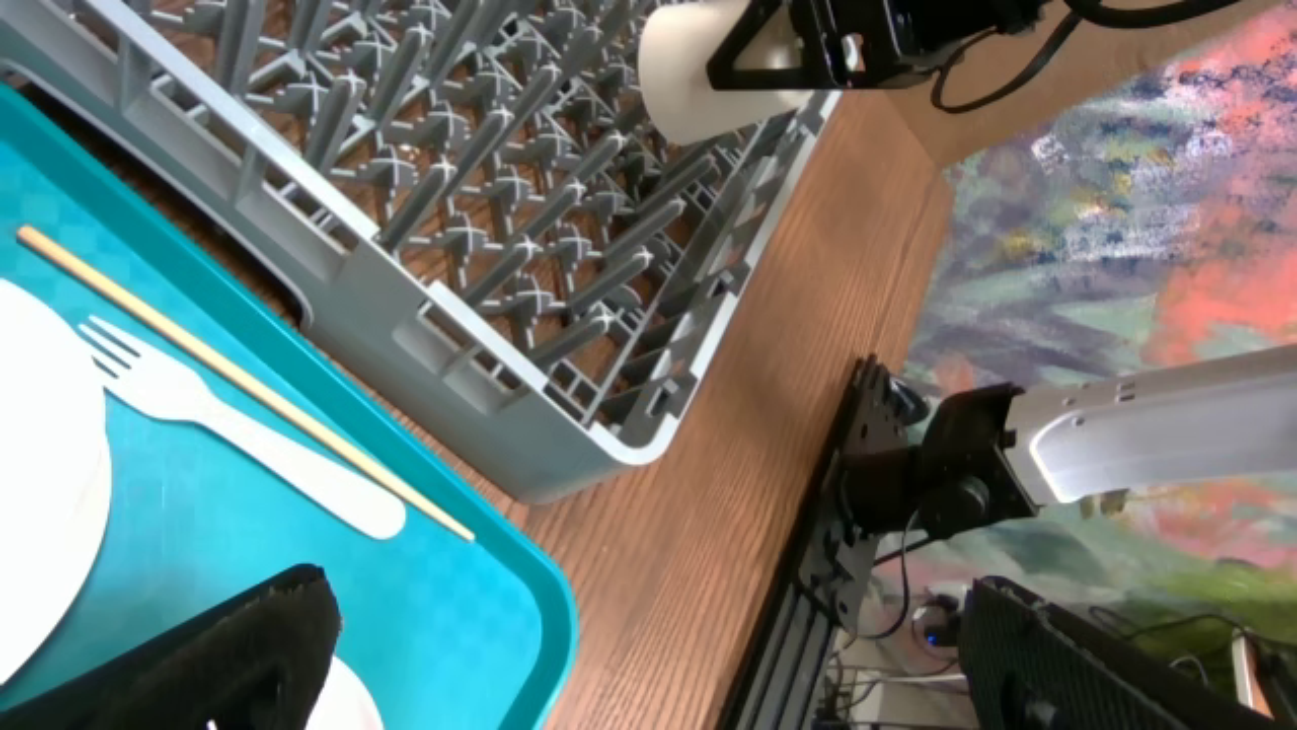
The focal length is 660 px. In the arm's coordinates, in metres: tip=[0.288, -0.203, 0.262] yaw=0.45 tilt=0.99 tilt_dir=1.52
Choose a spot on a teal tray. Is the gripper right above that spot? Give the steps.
Teal tray: at (456, 645)
Spot straight below the gripper: (297, 607)
Error right in the image: about 0.078 m
Error up in the image: about -0.016 m
Image right, in the arm's axes = (cos(yaw), sin(yaw)) = (cos(0.45), sin(0.45)) = (0.900, 0.435)
Image up, in the arm's axes = (-sin(yaw), cos(yaw)) = (-0.435, 0.900)
Move = error right * image right + error up * image up = 0.078 * (0.900, 0.435) + (-0.016) * (-0.435, 0.900) = (0.077, 0.020) m
Goal = tip + move = (0.288, -0.203) + (0.077, 0.020) = (0.365, -0.183) m
Length of the move = sqrt(0.077^2 + 0.020^2) = 0.080 m
Lined up (within 0.02 m)? 0.080 >= 0.02, so no
